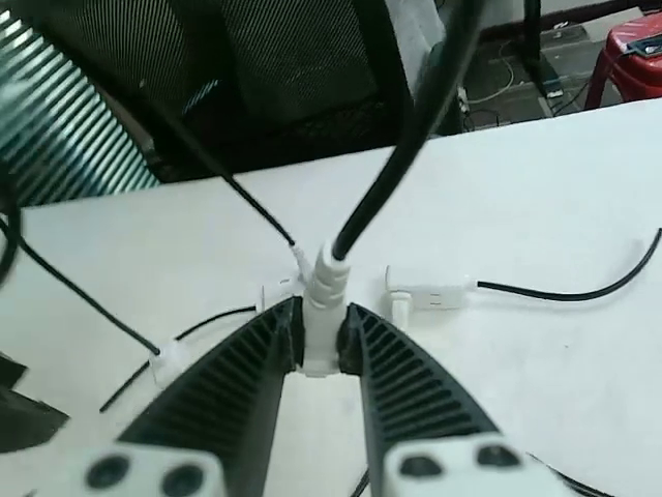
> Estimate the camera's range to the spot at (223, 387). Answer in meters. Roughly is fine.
About 0.10 meters.
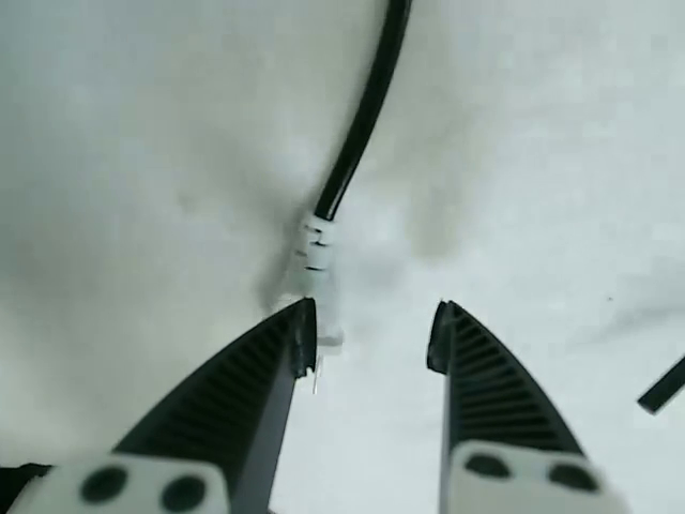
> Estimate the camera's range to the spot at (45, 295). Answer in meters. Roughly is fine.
About 0.15 meters.
